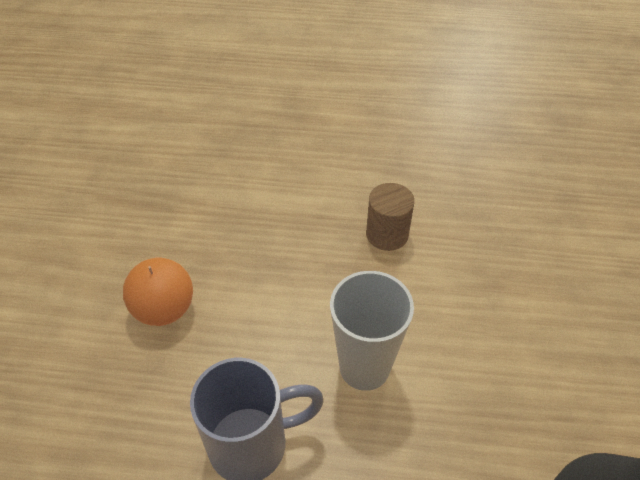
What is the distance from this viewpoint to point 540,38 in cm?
95.9

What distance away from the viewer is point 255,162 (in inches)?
31.44

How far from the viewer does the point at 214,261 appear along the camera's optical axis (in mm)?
704

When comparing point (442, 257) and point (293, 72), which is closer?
point (442, 257)

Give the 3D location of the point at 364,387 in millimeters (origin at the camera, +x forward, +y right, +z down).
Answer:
(602, 42, 139)

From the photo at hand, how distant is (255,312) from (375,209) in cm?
16.5

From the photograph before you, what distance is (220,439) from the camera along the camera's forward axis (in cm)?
47.9

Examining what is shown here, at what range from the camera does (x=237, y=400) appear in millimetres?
577

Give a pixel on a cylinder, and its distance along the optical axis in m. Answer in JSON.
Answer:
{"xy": [389, 216], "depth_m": 0.666}

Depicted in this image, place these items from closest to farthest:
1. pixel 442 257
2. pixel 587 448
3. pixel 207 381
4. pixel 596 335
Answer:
1. pixel 207 381
2. pixel 587 448
3. pixel 596 335
4. pixel 442 257

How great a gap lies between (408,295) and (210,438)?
0.197 meters

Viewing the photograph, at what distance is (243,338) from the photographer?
0.645 m

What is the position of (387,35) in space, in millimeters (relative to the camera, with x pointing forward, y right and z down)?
(964, 102, -308)

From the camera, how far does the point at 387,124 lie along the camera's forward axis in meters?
0.842

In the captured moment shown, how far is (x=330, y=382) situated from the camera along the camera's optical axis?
2.017 ft

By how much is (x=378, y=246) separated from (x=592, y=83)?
16.85 inches

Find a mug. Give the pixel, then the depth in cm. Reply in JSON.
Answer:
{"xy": [240, 412], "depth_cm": 59.2}

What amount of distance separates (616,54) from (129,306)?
769 mm

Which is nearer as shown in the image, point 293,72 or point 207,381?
point 207,381
